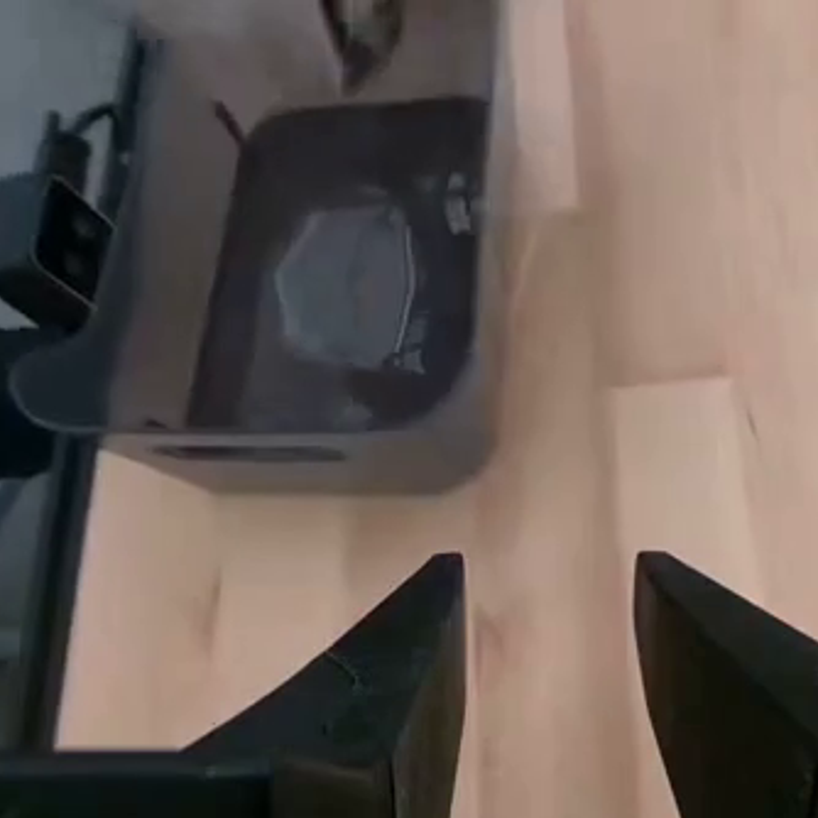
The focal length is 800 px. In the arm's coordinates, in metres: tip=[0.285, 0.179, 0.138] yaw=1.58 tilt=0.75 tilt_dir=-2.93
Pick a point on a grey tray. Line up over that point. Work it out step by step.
Grey tray: at (319, 292)
Where the gripper would land: (605, 681)
Offset right in the picture ~ -0.106 m
Offset up in the picture ~ 0.151 m
Picture right, in the arm's axes = (cos(yaw), sin(yaw)) = (cos(1.58), sin(1.58)) = (-0.009, 1.000)
Picture up, in the arm's axes = (-sin(yaw), cos(yaw)) = (-1.000, -0.009)
Move = offset right * picture right + offset up * picture up = -0.106 * (-0.009, 1.000) + 0.151 * (-1.000, -0.009) = (-0.150, -0.107) m
Target = tip + move = (0.285, 0.179) + (-0.150, -0.107) = (0.135, 0.072) m
Distance to move = sqrt((-0.150)**2 + (-0.107)**2) = 0.184 m
Lined up already (within 0.02 m)? 0.184 >= 0.02, so no
